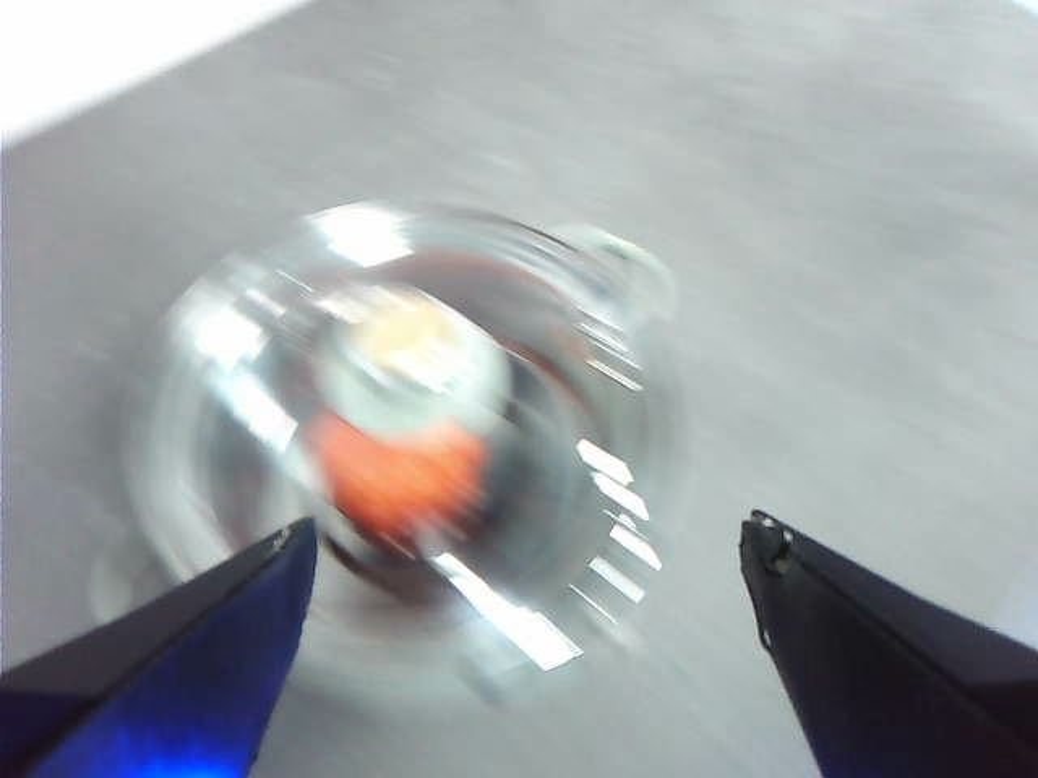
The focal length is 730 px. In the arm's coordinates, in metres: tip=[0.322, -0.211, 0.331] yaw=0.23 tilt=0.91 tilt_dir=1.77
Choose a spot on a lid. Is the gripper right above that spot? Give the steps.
Lid: at (245, 341)
Going straight down, the gripper lands at: (509, 745)
Gap right in the image ~ -0.137 m
Gap up in the image ~ 0.171 m
Image right, in the arm's axes = (cos(yaw), sin(yaw)) = (cos(0.23), sin(0.23)) = (0.974, 0.228)
Image up, in the arm's axes = (-sin(yaw), cos(yaw)) = (-0.228, 0.974)
Move = gap right * image right + gap up * image up = -0.137 * (0.974, 0.228) + 0.171 * (-0.228, 0.974) = (-0.172, 0.135) m
Goal = tip + move = (0.322, -0.211) + (-0.172, 0.135) = (0.150, -0.076) m
Length of the move = sqrt((-0.172)**2 + 0.135**2) = 0.219 m
Lined up (within 0.02 m)? 0.219 >= 0.02, so no
